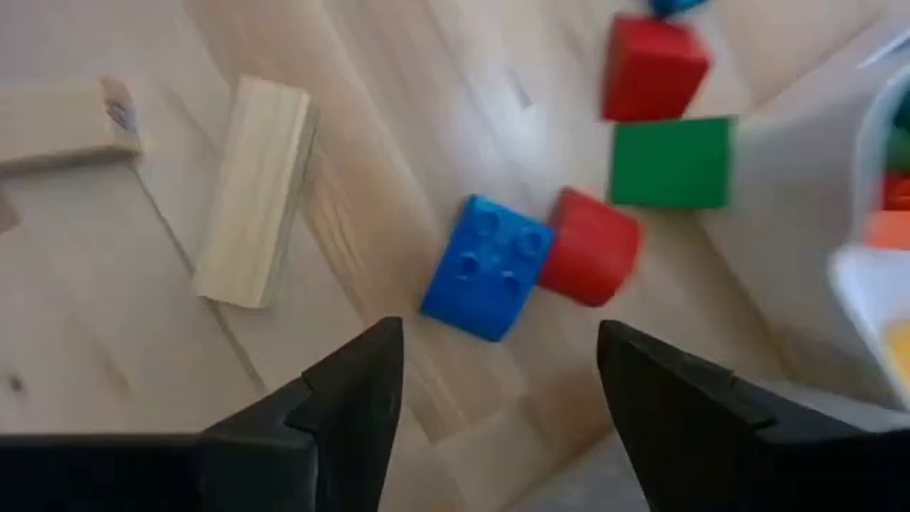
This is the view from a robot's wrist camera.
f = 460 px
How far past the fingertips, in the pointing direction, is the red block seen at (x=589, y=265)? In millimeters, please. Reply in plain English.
The approach depth from the fingertips to the red block seen at (x=589, y=265) is about 52 mm.
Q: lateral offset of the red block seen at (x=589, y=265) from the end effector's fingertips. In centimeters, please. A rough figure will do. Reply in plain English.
The side-to-side move that centers the gripper on the red block seen at (x=589, y=265) is 3 cm right.
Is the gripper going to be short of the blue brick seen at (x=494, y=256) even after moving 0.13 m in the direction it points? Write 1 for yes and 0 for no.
0
